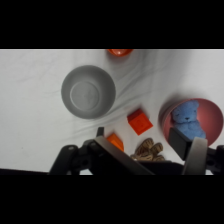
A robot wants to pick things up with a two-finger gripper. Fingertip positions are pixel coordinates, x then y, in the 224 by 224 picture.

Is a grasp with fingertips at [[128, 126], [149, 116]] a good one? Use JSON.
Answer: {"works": true}

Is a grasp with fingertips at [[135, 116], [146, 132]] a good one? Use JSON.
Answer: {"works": false, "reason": "finger_hits_object"}

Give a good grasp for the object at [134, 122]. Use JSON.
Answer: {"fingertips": [[129, 127], [148, 114]]}

